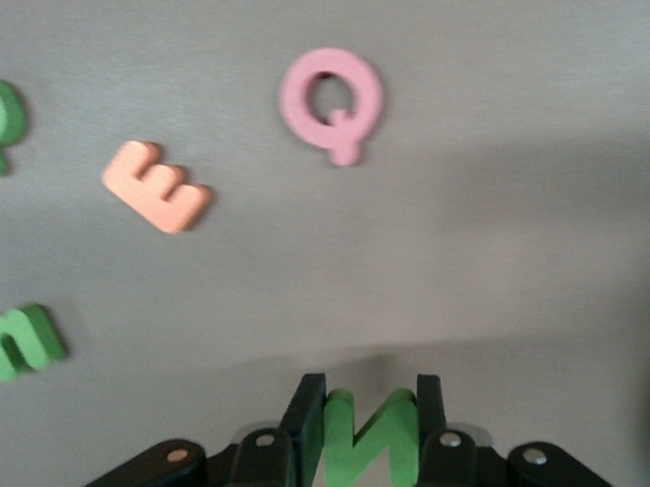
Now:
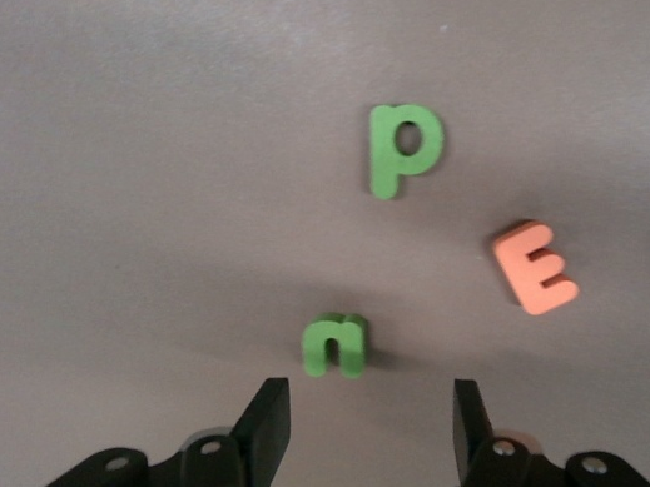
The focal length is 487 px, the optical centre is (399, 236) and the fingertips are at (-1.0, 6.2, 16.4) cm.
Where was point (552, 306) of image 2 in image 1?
[183, 216]
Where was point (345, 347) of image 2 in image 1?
[22, 339]
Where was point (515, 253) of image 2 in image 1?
[122, 178]
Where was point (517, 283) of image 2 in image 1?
[139, 206]
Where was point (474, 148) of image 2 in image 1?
[52, 94]
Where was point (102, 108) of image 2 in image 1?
out of view
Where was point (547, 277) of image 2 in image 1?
[165, 190]
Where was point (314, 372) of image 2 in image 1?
[5, 376]
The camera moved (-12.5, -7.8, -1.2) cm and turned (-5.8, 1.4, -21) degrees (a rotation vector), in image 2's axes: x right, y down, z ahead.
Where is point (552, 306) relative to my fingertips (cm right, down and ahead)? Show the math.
Match in image 1: (183, 216)
Lens distortion: small
With the camera's turn undone = (183, 216) rotated by (5.8, -1.4, 21) degrees = (196, 86)
Disparity in x = 196 - 552 = -356 px
Pixels from centre = 196 - 399 = -203 px
Depth = (focal length · move right - pixels from centre · move ahead) / disparity = (487 · (-12.5) - (-203) · (-1.2)) / (-356) = (-6087.5 - 243.6) / (-356) = -6331.1 / (-356) = 17.8 cm
Right of the camera = (x - centre x) · depth / focal length = (552 - 399) · 17.8 / 487 = 5.6 cm
Down from the camera = (y - centre y) · depth / focal length = (306 - 236) · 17.8 / 487 = 2.6 cm
From the fingertips = (right, down, depth) - fingertips = (5.6, 2.6, 17.8) - (-1.0, 6.2, 16.4) = (6.6, -3.6, 1.4) cm
Would closing now pinch that exact spot? no
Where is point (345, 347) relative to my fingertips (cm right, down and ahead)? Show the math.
Match in image 1: (22, 339)
Lens distortion: small
With the camera's turn undone = (22, 339) rotated by (5.8, -1.4, 21) degrees = (0, 145)
Disparity in x = 0 - 345 = -345 px
Pixels from centre = 0 - 399 = -399 px
Depth = (focal length · move right - pixels from centre · move ahead) / disparity = (487 · (-12.5) - (-399) · (-1.2)) / (-345) = (-6087.5 - 478.8) / (-345) = -6566.3 / (-345) = 19.0 cm
Right of the camera = (x - centre x) · depth / focal length = (345 - 399) · 19.0 / 487 = -2.1 cm
Down from the camera = (y - centre y) · depth / focal length = (347 - 236) · 19.0 / 487 = 4.3 cm
From the fingertips = (right, down, depth) - fingertips = (-2.1, 4.3, 19.0) - (-1.0, 6.2, 16.4) = (-1.1, -1.9, 2.6) cm
Would closing now pinch that exact spot? no
